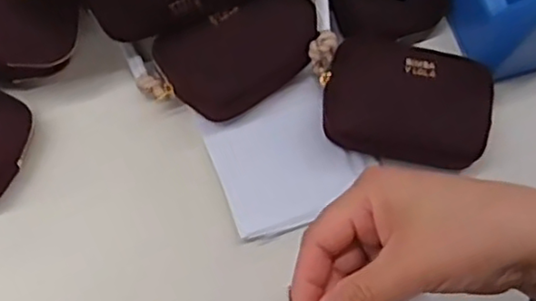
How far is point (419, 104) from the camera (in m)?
0.435
